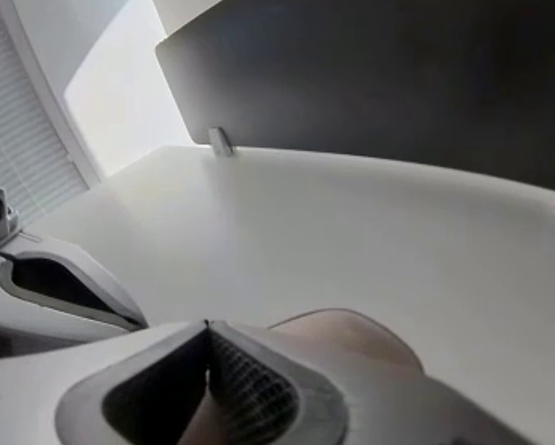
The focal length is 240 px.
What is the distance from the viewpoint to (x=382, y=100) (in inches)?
9.60

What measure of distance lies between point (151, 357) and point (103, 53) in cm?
76.1

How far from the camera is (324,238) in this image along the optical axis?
0.792 feet

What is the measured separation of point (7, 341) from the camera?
0.206ft

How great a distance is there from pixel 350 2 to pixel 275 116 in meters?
0.182

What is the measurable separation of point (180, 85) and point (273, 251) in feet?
1.267

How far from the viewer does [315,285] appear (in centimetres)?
20.3

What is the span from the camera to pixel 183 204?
0.349m

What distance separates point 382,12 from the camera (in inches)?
7.10

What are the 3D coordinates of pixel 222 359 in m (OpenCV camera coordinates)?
(-0.021, 0.058, 0.095)

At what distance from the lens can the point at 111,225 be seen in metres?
0.347

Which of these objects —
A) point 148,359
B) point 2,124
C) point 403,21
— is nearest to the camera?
point 148,359

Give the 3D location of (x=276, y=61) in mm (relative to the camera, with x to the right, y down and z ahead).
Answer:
(8, -204, 276)

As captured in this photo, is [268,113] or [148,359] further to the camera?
[268,113]

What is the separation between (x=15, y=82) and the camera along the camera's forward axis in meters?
0.305

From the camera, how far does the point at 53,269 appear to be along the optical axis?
0.363 ft

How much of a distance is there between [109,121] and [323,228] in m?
0.646

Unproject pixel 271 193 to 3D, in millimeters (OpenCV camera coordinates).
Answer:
(-7, -38, 320)

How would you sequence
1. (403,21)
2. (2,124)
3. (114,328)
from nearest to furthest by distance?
(114,328)
(403,21)
(2,124)

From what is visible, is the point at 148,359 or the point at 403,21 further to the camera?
the point at 403,21

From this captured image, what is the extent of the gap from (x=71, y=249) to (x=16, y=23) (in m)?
0.695

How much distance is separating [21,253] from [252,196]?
0.265 meters

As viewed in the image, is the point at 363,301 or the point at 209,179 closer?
the point at 363,301
